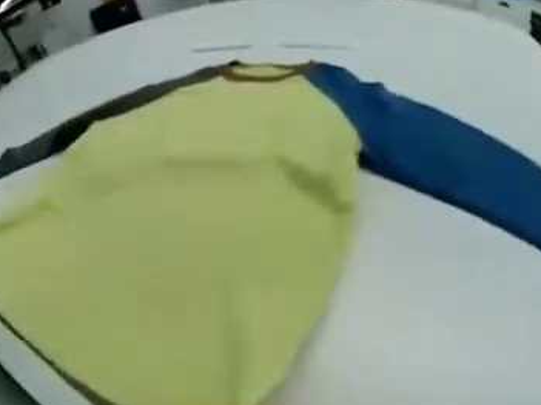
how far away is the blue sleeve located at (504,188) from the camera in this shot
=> 21.8 cm
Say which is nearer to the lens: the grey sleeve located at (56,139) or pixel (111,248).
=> pixel (111,248)
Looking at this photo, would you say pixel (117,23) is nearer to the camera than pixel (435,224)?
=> nope
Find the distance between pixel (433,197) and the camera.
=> 22.3 cm
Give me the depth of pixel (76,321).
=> 18.7 cm
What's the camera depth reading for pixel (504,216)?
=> 20.1 cm
